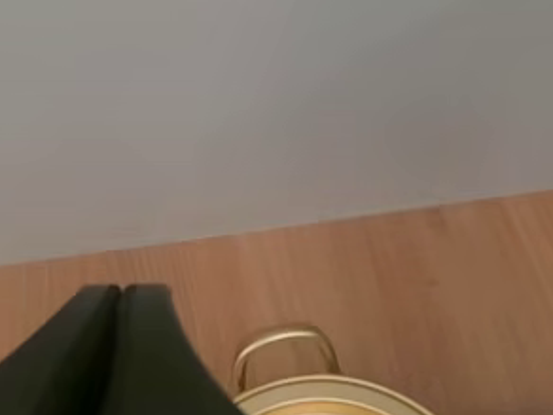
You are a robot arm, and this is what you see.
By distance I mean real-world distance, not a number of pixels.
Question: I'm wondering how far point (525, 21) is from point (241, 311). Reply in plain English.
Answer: The segment joining point (241, 311) and point (525, 21) has a length of 24 centimeters.

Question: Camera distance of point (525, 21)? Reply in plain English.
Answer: The camera's distance to point (525, 21) comes out to 35 centimeters.

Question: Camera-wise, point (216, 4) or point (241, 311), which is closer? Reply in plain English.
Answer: Looking at point (216, 4) and point (241, 311), the camera sits closer to point (216, 4).

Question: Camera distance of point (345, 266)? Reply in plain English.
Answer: Point (345, 266) has a depth from the camera of 50 centimeters.

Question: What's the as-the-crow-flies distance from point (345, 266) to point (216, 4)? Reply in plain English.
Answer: The straight-line distance between point (345, 266) and point (216, 4) is 24 centimeters.

